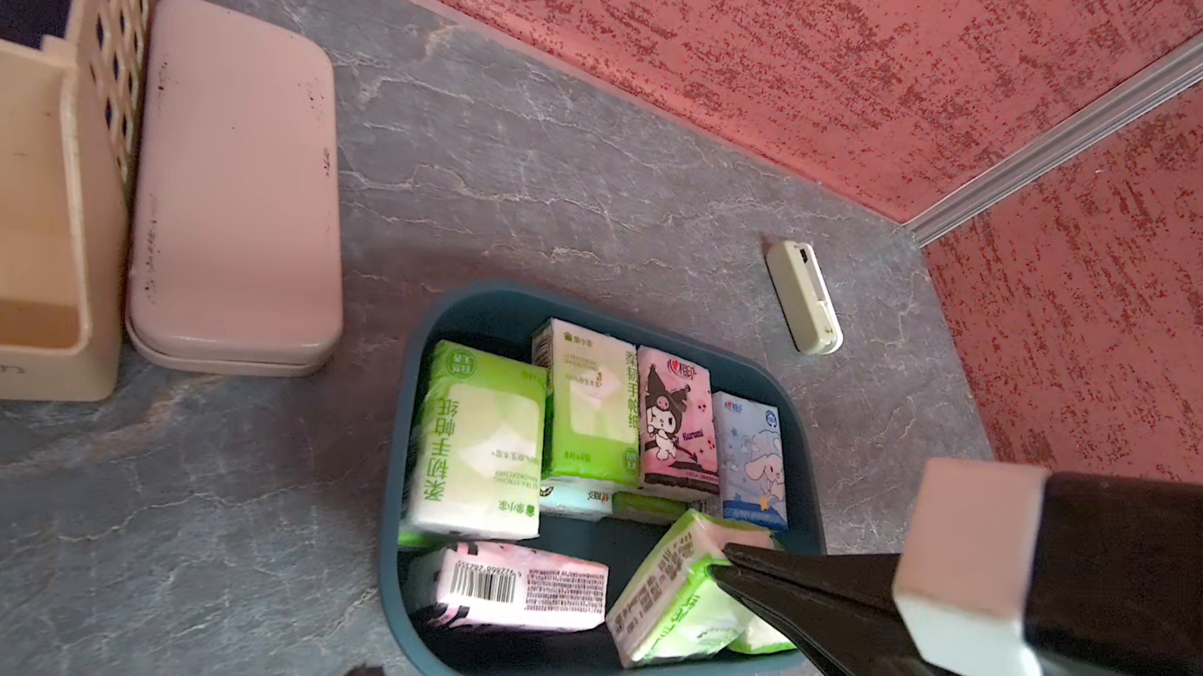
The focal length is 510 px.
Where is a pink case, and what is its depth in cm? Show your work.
Location: (232, 185)
Edges: (228, 373), (261, 20)
Size in the image = √((261 - 228)² + (373 - 20)²) = 355 px
Physical size ≈ 16.4 cm
Distance from the camera = focal length · physical size / size in the image = 510 · 16.4 / 355 = 23.6 cm
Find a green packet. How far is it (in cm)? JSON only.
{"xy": [666, 601], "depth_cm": 20.7}
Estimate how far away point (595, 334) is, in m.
0.26
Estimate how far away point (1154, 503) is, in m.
0.08
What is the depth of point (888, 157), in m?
0.65
